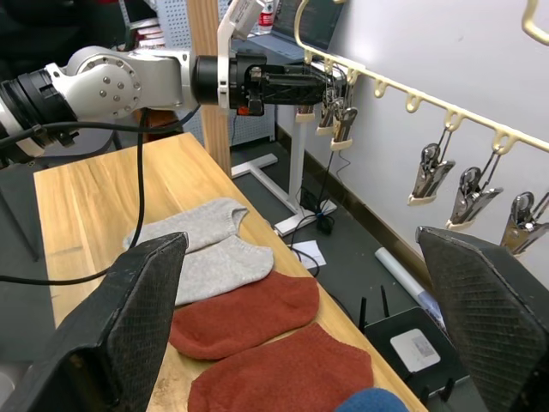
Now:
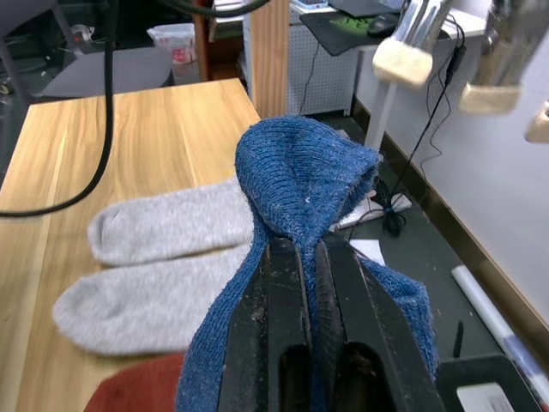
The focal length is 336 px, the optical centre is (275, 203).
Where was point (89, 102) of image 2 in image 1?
[81, 165]
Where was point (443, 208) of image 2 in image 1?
[360, 205]
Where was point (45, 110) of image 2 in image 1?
[47, 175]
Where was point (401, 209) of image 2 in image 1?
[328, 211]
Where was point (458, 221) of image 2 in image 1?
[372, 213]
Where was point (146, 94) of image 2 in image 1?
[123, 153]
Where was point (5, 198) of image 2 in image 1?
[49, 242]
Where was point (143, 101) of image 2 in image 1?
[123, 159]
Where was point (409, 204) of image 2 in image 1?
[335, 207]
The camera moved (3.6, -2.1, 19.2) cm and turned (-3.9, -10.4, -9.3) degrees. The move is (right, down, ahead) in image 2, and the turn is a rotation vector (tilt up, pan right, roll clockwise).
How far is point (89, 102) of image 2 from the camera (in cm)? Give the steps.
In image 1: (81, 165)
Lens distortion: small
With the camera's turn undone = (81, 165) rotated by (3.9, 10.4, 9.3) degrees = (163, 121)
Disparity in x = 163 − 89 = 74 px
Pixels from centre = 163 − 275 = -112 px
Depth = (focal length × move right − pixels from centre × move ahead) / disparity = (336 × 3.6 − (-112) × 19.2) / 74 = (1209.6 − (-2150.4)) / 74 = 3360 / 74 = 45.4 cm
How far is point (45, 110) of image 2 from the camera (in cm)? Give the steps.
In image 1: (47, 175)
Lens distortion: small
With the camera's turn undone = (47, 175) rotated by (3.9, 10.4, 9.3) degrees = (133, 127)
Disparity in x = 133 − 45 = 88 px
Pixels from centre = 133 − 275 = -142 px
Depth = (focal length × move right − pixels from centre × move ahead) / disparity = (336 × 3.6 − (-142) × 19.2) / 88 = (1209.6 − (-2726.4)) / 88 = 3936 / 88 = 44.7 cm
